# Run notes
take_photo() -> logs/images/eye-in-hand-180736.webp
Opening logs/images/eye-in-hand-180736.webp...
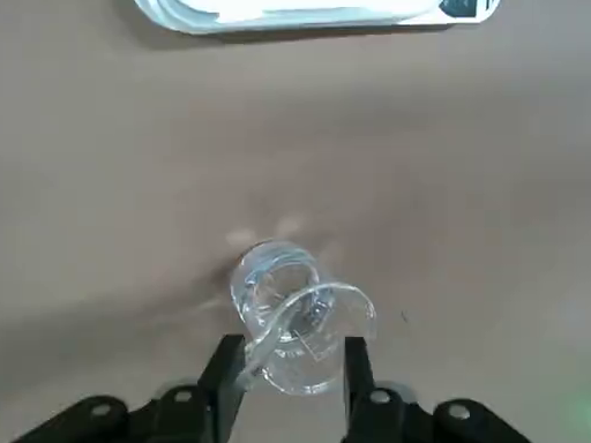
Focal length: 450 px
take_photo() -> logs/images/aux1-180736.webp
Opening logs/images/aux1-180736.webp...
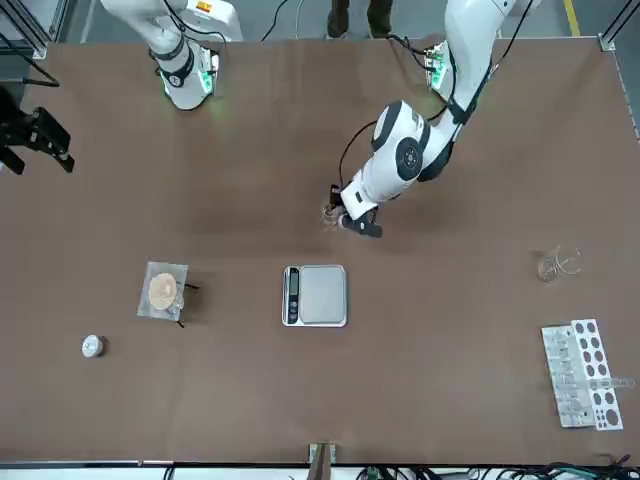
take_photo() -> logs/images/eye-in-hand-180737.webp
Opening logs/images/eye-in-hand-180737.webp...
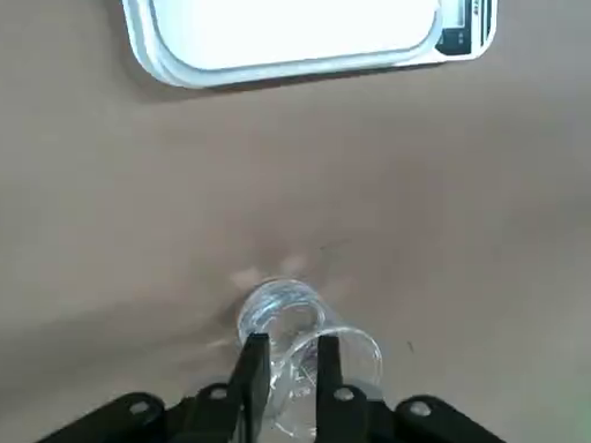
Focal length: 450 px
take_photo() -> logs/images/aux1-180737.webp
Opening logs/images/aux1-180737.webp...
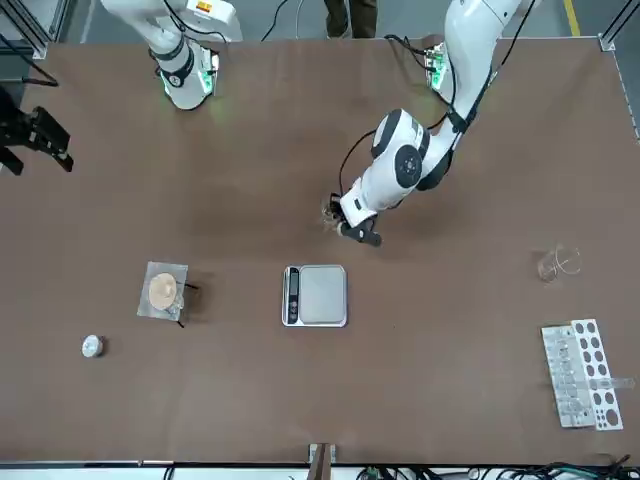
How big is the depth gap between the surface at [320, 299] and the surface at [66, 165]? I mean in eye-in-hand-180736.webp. 40 millimeters
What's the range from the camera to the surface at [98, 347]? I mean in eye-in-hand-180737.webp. 241 millimeters
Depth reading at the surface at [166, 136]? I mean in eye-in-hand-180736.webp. 228 millimeters
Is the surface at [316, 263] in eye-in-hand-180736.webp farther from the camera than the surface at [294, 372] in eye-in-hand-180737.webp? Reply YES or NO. YES
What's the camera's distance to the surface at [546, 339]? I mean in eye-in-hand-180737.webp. 374 millimeters
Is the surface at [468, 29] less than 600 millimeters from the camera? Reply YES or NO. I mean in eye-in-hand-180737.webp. YES
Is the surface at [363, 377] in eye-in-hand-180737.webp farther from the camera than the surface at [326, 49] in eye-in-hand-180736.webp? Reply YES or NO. YES
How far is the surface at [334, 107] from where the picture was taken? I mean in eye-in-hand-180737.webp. 255 millimeters
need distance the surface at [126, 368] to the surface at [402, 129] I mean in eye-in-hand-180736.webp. 213 millimeters
